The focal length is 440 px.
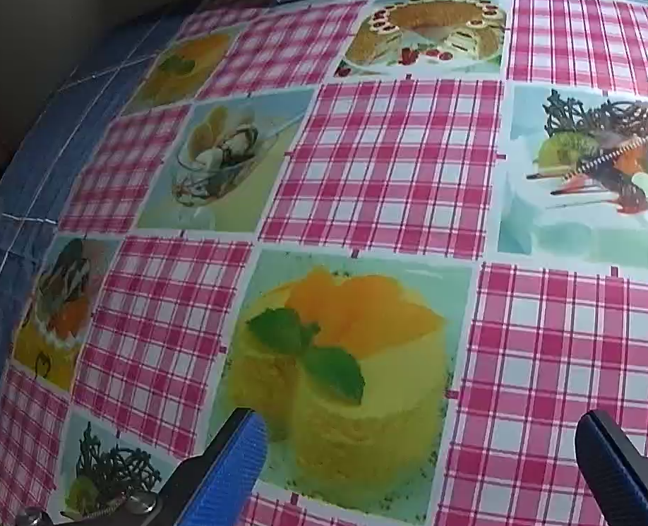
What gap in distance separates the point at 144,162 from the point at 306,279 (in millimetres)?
206

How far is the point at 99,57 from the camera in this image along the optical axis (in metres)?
0.56

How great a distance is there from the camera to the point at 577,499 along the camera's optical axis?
0.413ft

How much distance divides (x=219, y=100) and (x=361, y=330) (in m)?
0.24

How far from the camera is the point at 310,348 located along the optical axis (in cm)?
19.9

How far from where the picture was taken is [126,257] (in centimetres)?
28.7

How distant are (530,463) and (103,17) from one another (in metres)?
0.84

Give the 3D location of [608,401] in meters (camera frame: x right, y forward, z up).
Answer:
(0.110, 0.138, -0.055)

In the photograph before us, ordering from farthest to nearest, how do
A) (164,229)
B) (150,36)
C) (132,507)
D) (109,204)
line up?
(150,36) > (109,204) > (164,229) > (132,507)

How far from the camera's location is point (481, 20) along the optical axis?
269mm

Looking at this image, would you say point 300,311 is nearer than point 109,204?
Yes

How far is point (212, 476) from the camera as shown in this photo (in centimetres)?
8.4

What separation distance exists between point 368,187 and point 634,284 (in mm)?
143

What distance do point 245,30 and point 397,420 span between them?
1.253 ft

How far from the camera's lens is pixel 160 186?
1.006 feet

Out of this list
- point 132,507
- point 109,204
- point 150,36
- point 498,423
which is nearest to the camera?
point 132,507

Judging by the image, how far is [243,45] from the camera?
1.199ft

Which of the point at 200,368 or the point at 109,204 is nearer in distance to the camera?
the point at 200,368

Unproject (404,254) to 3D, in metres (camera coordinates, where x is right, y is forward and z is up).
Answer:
(0.038, 0.203, 0.004)

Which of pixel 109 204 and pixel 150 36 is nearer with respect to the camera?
pixel 109 204

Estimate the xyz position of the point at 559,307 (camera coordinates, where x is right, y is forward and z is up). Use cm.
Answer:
(9.8, 16.2, -1.8)

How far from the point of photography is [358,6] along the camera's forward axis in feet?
1.08

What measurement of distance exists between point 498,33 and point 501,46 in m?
0.02
